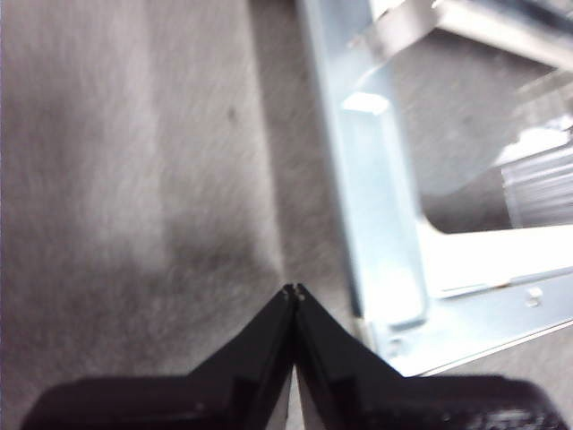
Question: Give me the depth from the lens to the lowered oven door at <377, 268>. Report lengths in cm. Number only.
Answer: 12.2

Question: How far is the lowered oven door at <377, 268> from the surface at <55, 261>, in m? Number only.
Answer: 0.093

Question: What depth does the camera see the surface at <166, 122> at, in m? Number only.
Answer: 0.144

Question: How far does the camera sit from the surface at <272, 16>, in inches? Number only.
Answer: 7.1

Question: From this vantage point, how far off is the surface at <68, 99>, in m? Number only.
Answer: 0.129

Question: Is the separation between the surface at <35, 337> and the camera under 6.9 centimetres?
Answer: no

